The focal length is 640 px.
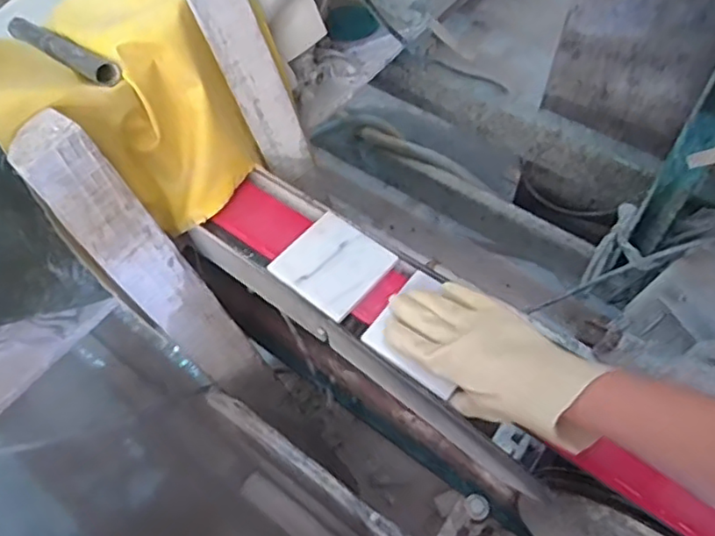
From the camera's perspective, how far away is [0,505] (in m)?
1.365

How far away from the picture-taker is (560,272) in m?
1.515

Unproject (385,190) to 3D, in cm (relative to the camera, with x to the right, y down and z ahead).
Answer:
(7.8, -22.0, 175.9)

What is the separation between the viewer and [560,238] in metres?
1.447

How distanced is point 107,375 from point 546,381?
0.965 metres

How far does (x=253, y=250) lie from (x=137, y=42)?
9.83 inches

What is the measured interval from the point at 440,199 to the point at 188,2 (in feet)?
3.291

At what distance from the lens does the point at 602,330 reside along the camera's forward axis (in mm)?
975

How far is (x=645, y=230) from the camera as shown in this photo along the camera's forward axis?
3.400 feet

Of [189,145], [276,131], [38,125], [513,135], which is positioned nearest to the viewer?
[38,125]

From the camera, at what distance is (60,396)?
1.406m

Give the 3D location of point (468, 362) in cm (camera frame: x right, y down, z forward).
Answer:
(9.6, 8.0, 56.4)

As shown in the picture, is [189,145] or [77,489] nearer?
[189,145]

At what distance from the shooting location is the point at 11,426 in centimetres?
140.0

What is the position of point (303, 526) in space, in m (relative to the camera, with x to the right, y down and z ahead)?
(-0.091, 0.425, 1.098)

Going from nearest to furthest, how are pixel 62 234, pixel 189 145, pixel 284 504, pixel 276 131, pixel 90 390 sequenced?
pixel 62 234 → pixel 189 145 → pixel 276 131 → pixel 284 504 → pixel 90 390

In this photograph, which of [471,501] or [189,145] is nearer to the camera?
[189,145]

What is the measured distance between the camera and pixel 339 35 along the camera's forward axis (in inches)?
42.00

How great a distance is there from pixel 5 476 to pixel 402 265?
114.3 centimetres

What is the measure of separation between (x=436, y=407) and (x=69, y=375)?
1064 millimetres

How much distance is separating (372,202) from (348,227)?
3.582 ft

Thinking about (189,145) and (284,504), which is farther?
(284,504)

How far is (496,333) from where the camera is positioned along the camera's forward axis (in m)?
0.578
